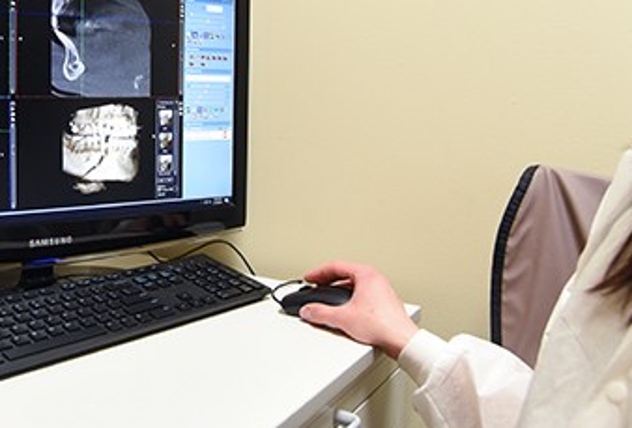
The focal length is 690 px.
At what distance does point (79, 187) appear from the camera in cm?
105

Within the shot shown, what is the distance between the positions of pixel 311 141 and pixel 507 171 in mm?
340

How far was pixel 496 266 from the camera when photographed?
1063 millimetres

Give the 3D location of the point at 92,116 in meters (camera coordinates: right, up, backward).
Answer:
(-0.35, 0.15, -1.05)

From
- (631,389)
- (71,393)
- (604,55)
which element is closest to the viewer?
(631,389)

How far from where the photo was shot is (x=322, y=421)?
88 centimetres

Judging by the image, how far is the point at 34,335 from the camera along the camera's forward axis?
2.76 ft

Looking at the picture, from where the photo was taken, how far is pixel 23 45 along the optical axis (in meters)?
0.95

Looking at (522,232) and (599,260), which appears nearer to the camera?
(599,260)

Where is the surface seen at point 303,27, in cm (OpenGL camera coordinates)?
(-2, 34, -124)

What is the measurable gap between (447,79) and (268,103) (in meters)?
0.34

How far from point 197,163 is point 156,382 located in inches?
19.4

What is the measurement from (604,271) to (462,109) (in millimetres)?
437

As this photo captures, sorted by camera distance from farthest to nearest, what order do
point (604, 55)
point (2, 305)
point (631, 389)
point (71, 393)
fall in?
point (604, 55)
point (2, 305)
point (71, 393)
point (631, 389)

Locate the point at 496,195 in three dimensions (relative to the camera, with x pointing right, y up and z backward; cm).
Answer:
(28, 3, -116)

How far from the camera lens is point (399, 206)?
48.0 inches

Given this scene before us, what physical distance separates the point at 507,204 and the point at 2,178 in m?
0.75

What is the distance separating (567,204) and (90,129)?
0.71m

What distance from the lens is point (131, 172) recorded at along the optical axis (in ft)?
3.67

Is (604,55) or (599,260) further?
(604,55)

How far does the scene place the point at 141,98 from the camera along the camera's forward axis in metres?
1.11

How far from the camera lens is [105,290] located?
1005mm
